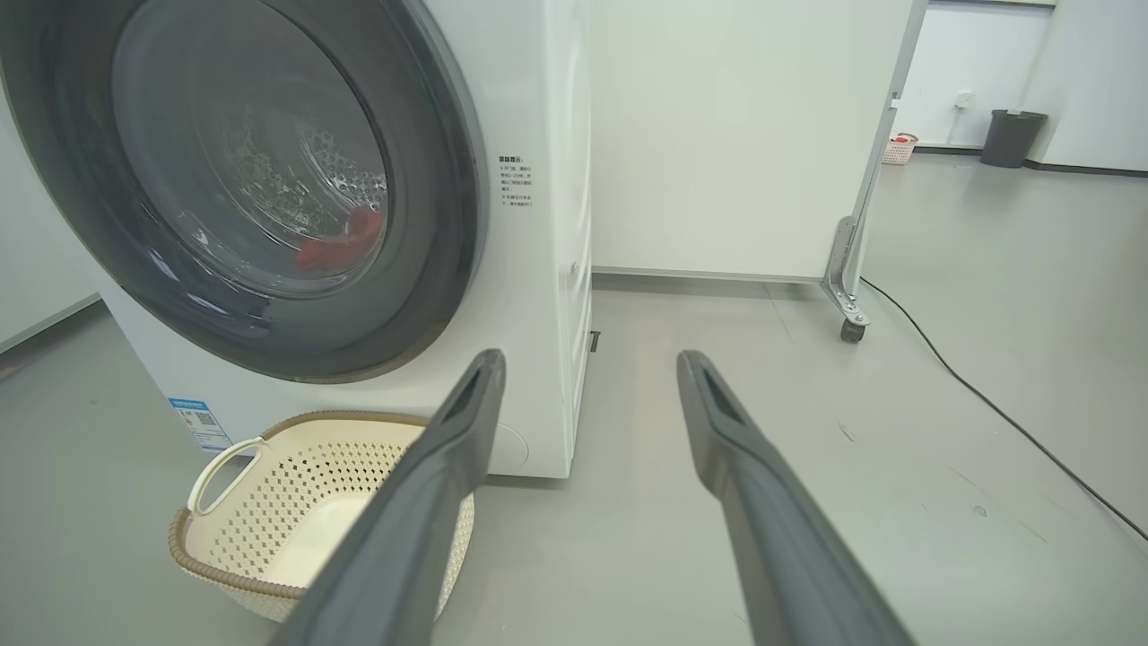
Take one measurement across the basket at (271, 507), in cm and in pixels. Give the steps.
True span ~ 23.0 cm
Endpoints: (216, 584), (341, 411)
Span in the image = sqrt((341 - 216)**2 + (584 - 411)**2) = 213 px
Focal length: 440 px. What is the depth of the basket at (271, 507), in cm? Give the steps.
Distance from the camera = focal length * true span / span in the image = 440 * 23.0 / 213 = 47.5 cm
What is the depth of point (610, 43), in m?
0.849
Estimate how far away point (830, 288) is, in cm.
104.1
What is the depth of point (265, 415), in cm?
60.2
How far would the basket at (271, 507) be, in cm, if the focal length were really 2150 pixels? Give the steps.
Distance from the camera = focal length * true span / span in the image = 2150 * 23.0 / 213 = 232.2 cm
